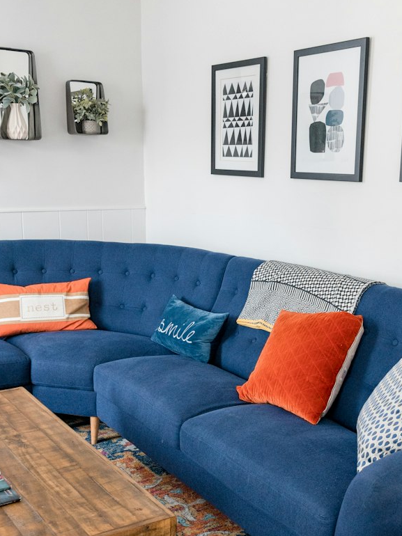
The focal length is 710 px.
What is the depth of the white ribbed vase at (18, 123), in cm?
401.6
